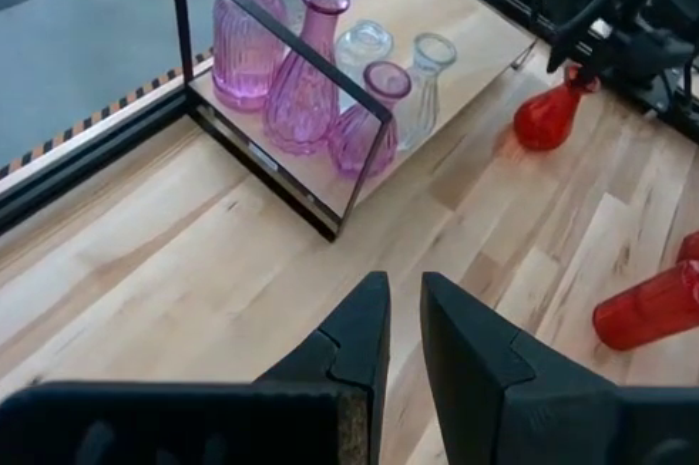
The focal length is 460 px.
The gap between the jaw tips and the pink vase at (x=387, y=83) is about twenty-six centimetres.
